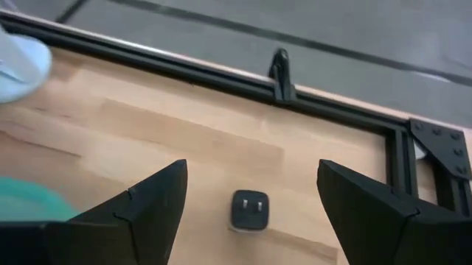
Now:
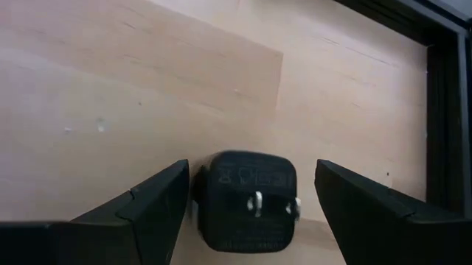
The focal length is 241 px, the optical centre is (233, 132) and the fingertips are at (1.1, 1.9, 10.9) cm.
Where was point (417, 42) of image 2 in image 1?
[375, 135]
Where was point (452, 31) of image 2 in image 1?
[390, 129]
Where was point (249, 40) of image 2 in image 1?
[265, 143]
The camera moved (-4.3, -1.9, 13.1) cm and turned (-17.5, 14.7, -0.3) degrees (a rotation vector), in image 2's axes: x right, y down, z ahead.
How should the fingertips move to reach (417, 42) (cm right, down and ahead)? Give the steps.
In image 1: (375, 135)
Lens distortion: small
With the camera's turn undone = (375, 135) rotated by (17.5, -14.7, 0.3) degrees = (305, 63)
Shift in x = 305 - 417 = -112 px
Pixels from centre = 305 - 233 = 72 px
Depth = (focal length · move right - pixels from centre · move ahead) / shift = (241 · (-4.3) - 72 · 13.1) / (-112) = (-1036.3 - 943.2) / (-112) = -1979.5 / (-112) = 17.7 cm
Right of the camera ≈ 13.8 cm
Down from the camera ≈ -6.7 cm
From the fingertips = (right, down, depth) - fingertips = (13.8, -6.7, 17.7) - (1.1, 1.9, 10.9) = (12.7, -8.6, 6.8) cm
Would the fingertips close on that exact spot? no
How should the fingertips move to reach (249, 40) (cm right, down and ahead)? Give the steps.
In image 1: (265, 143)
Lens distortion: small
With the camera's turn undone = (265, 143) rotated by (17.5, -14.7, 0.3) degrees = (202, 68)
Shift in x = 202 - 249 = -47 px
Pixels from centre = 202 - 233 = -31 px
Depth = (focal length · move right - pixels from centre · move ahead) / shift = (241 · (-4.3) - (-31) · 13.1) / (-47) = (-1036.3 - (-406.1)) / (-47) = -630.2 / (-47) = 13.4 cm
Right of the camera = (x - centre x) · depth / focal length = (249 - 233) · 13.4 / 241 = 0.9 cm
Down from the camera = (y - centre y) · depth / focal length = (40 - 132) · 13.4 / 241 = -5.1 cm
From the fingertips = (right, down, depth) - fingertips = (0.9, -5.1, 13.4) - (1.1, 1.9, 10.9) = (-0.2, -7.0, 2.5) cm
Would the fingertips close on that exact spot? no
